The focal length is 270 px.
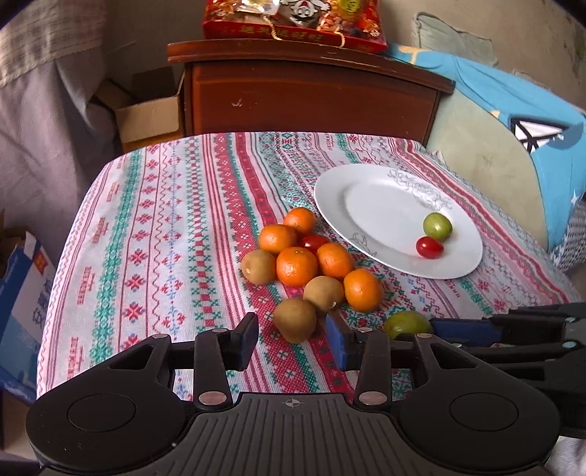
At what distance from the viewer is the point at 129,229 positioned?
0.761ft

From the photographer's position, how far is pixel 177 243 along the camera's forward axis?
22.7 centimetres

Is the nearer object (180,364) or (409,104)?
(180,364)

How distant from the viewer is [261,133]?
364mm

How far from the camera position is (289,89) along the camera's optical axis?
34.6 cm

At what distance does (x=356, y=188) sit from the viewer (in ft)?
1.043

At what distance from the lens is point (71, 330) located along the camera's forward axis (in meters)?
0.146

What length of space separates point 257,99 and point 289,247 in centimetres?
25.7

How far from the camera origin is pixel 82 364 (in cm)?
13.1

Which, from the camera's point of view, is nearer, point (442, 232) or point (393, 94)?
point (442, 232)

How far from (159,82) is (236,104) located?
447 mm

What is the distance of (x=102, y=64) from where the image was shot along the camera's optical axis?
0.341m

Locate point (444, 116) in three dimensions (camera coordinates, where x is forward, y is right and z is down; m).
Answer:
(0.433, 0.298, -0.272)

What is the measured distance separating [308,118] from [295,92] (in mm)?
49

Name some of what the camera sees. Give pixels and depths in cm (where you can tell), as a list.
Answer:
- patterned tablecloth [164,227]: 24.1 cm
- blue cushion [530,109]
- blue carton [22,293]
- red tomato [314,241]: 22.8 cm
- red snack bag [293,18]: 40.4 cm
- wooden cabinet [311,91]: 35.7 cm

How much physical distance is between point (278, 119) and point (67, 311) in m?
0.363

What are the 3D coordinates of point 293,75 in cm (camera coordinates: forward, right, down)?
(33.1, -0.1, -25.4)

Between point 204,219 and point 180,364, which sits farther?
point 204,219
